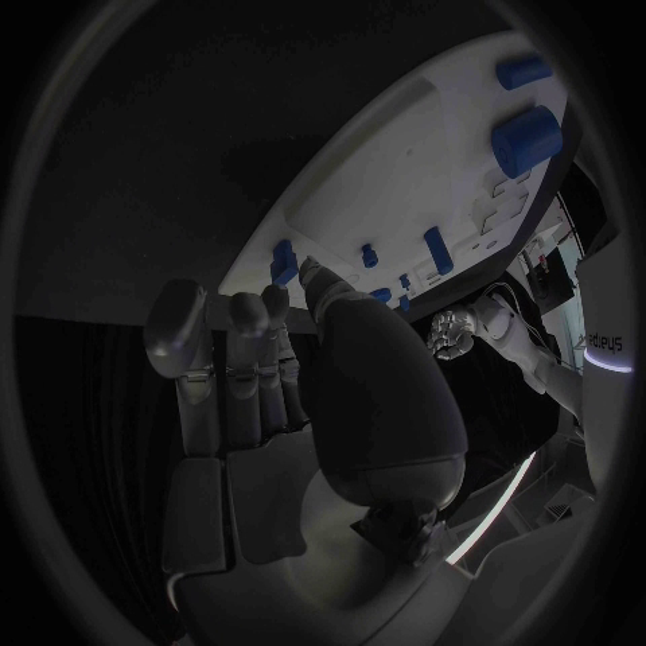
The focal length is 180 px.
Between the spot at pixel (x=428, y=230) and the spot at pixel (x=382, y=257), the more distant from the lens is the spot at pixel (x=382, y=257).
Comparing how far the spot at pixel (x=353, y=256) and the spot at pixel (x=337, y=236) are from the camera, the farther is the spot at pixel (x=353, y=256).
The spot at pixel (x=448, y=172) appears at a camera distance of 9.5cm.
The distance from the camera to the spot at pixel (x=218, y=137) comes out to 6.9cm.
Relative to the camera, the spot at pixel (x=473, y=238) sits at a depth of 20.0cm.
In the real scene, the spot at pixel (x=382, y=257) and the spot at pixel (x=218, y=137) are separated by 16.9cm, point to point.
